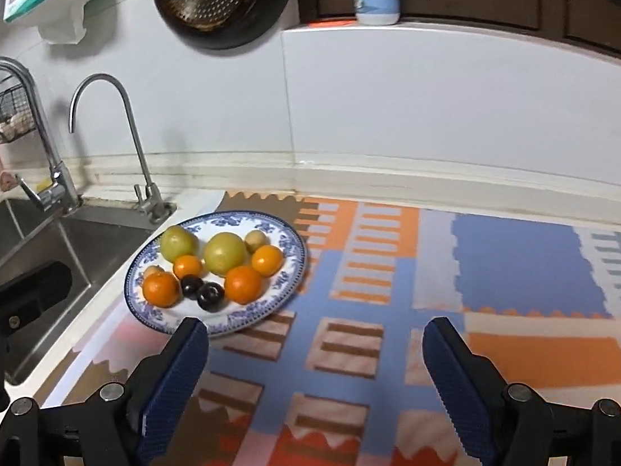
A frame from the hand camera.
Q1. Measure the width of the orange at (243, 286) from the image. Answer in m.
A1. 0.039 meters

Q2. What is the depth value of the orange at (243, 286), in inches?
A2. 13.0 inches

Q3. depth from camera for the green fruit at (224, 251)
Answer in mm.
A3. 361 millimeters

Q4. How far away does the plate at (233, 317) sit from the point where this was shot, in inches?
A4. 12.6 inches

